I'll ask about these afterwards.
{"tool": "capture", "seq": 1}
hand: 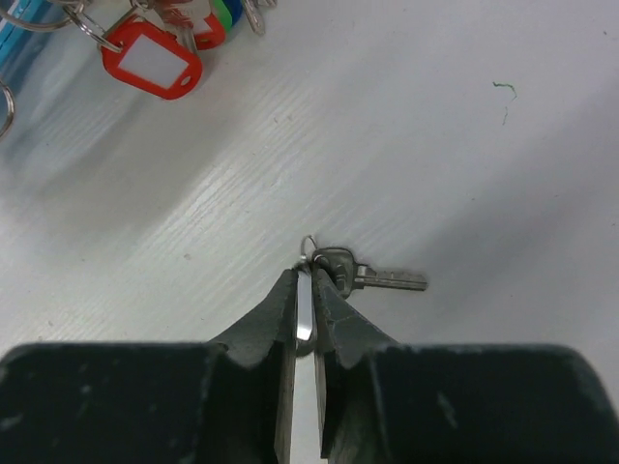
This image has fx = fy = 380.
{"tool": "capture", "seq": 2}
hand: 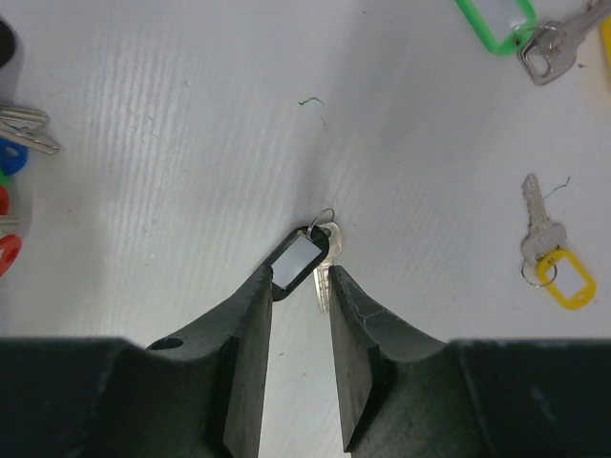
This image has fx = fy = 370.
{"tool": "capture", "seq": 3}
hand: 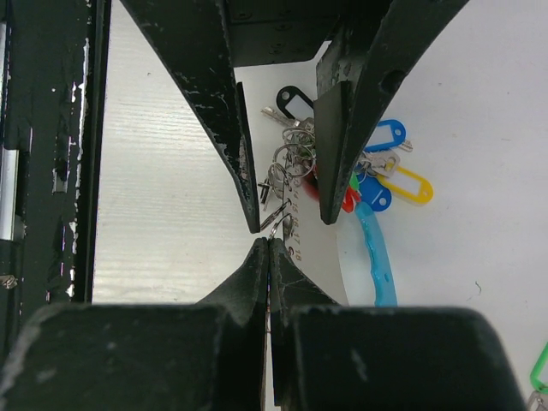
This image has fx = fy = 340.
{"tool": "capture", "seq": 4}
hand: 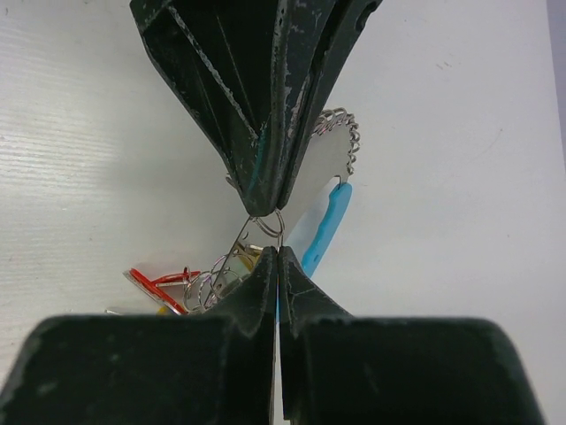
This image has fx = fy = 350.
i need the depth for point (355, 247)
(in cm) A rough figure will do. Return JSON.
{"estimate_cm": 30}
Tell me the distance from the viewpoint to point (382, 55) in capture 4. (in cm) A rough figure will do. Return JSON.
{"estimate_cm": 34}
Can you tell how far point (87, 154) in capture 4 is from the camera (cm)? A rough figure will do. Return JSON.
{"estimate_cm": 21}
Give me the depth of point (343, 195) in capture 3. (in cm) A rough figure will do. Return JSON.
{"estimate_cm": 15}
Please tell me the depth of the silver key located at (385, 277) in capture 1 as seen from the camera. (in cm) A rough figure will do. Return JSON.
{"estimate_cm": 17}
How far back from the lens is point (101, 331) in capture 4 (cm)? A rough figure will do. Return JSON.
{"estimate_cm": 3}
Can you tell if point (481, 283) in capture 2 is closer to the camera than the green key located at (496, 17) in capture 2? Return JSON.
{"estimate": false}
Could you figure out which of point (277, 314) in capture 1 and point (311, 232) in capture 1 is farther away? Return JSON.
{"estimate": "point (311, 232) in capture 1"}
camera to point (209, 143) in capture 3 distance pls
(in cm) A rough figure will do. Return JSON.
{"estimate_cm": 26}
